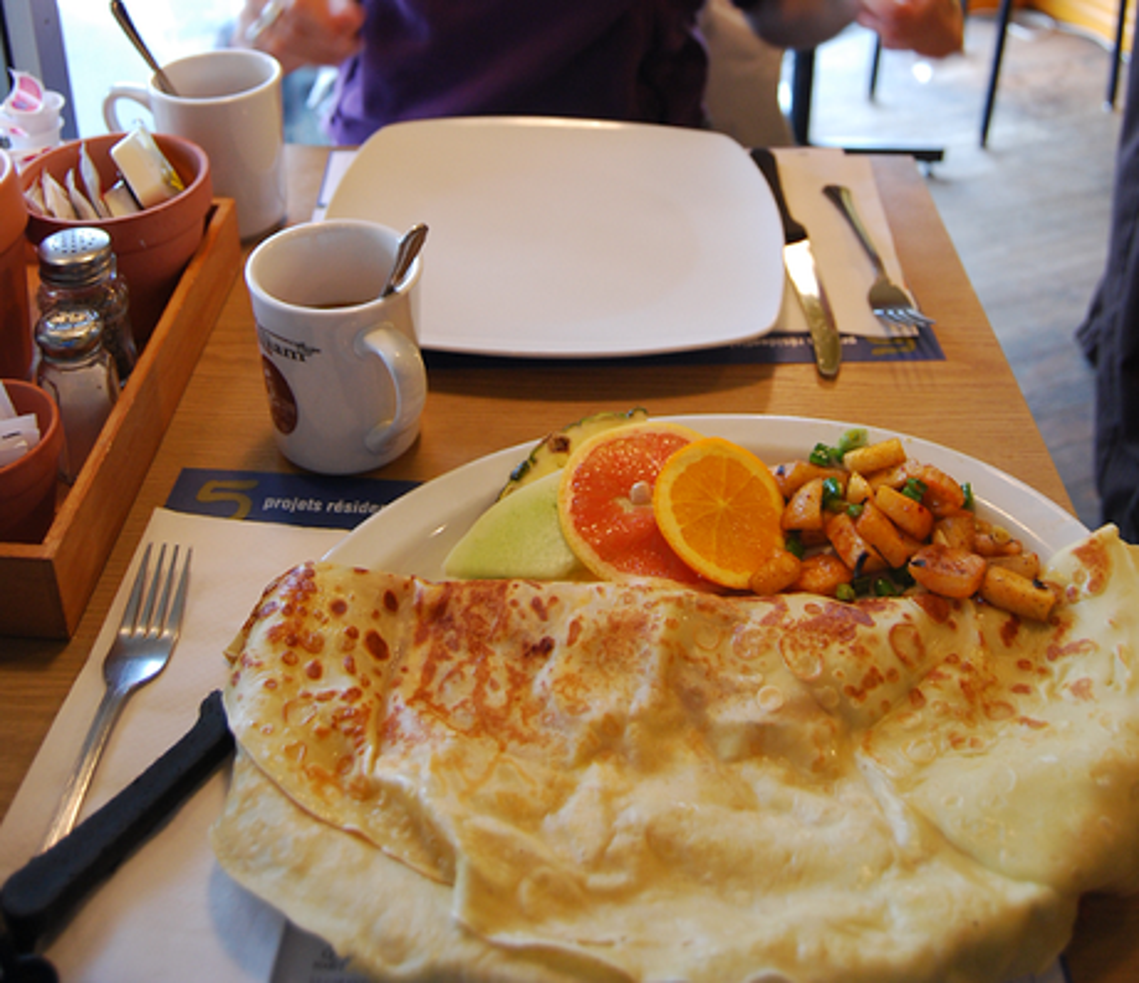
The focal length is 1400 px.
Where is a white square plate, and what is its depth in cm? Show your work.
Position in the image: (575, 236)
Edges: (333, 196), (778, 266)
Span in the image = √((778 - 333)² + (266 - 196)²) = 450 px
Actual span ≈ 24.9 cm
Depth = focal length × actual span / span in the image = 1400 × 24.9 / 450 = 77.5 cm
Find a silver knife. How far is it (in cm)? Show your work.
Position in the image: (803, 276)
Edges: (763, 149), (835, 375)
Span in the image = √((835 - 763)² + (375 - 149)²) = 237 px
Actual span ≈ 12.5 cm
Depth = focal length × actual span / span in the image = 1400 × 12.5 / 237 = 73.8 cm
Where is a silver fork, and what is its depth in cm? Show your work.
Position in the image: (127, 669)
Edges: (48, 848), (179, 548)
Span in the image = √((179 - 48)² + (848 - 548)²) = 327 px
Actual span ≈ 13.1 cm
Depth = focal length × actual span / span in the image = 1400 × 13.1 / 327 = 56.1 cm
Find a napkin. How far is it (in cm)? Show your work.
Position in the image: (838, 238)
Edges: (820, 149), (860, 335)
Span in the image = √((860 - 820)² + (335 - 149)²) = 190 px
Actual span ≈ 10.7 cm
Depth = focal length × actual span / span in the image = 1400 × 10.7 / 190 = 78.8 cm
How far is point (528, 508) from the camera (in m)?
0.596
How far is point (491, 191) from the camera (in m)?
0.806
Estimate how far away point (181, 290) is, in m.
0.686
